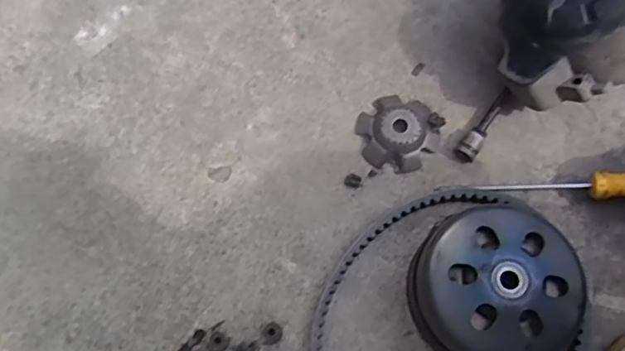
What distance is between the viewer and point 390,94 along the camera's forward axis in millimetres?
594

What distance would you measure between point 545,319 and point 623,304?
0.121 meters

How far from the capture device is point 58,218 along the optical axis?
0.563m

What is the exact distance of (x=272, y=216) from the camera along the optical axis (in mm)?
565

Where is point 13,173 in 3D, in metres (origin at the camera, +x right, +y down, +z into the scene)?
(-0.294, -0.002, 0.573)

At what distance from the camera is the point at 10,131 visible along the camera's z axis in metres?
0.587

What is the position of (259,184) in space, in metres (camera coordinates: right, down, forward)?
(-0.052, 0.009, 0.576)

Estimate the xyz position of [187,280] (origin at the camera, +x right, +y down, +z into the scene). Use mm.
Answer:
(-118, 99, 549)

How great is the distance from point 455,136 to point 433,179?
52 millimetres

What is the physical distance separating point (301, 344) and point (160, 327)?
13.1 centimetres

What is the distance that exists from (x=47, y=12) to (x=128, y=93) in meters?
0.138

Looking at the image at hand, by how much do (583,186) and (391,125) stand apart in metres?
0.188

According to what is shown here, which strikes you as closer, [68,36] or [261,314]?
[261,314]

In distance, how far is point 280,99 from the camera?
1.965 ft

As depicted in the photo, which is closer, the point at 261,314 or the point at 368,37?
the point at 261,314

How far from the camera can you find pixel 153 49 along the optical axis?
61.8cm

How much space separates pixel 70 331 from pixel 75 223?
0.101 metres

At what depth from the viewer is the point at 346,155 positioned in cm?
58.2

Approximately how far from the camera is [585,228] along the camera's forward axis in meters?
0.555

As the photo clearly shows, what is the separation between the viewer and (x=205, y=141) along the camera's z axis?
0.587 m
